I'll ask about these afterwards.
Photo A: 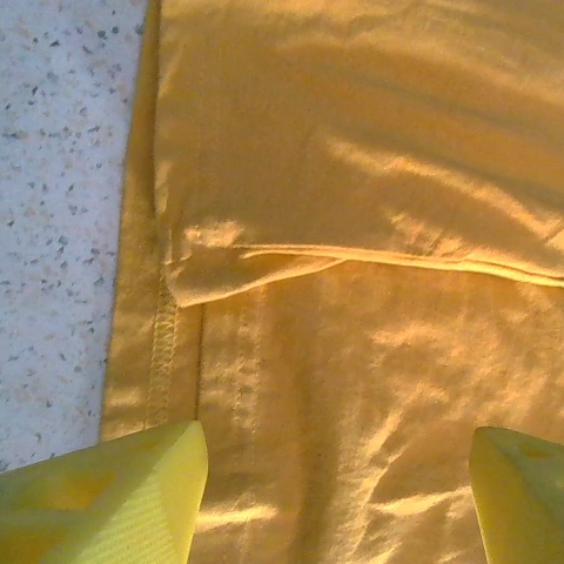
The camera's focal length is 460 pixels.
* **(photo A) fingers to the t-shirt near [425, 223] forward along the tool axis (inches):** 4.1
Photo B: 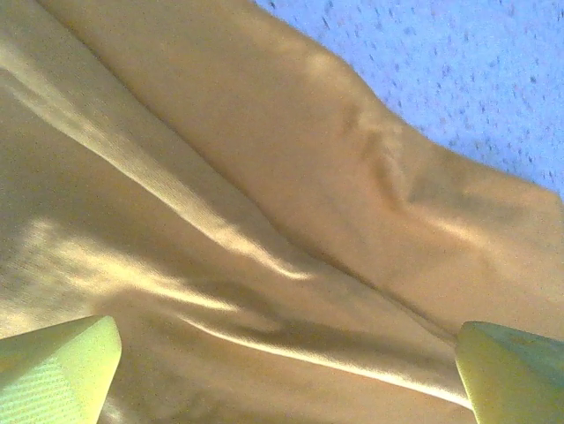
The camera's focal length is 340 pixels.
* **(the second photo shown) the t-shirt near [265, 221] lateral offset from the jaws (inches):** left 0.4
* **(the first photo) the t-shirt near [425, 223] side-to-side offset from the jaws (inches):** right 1.3
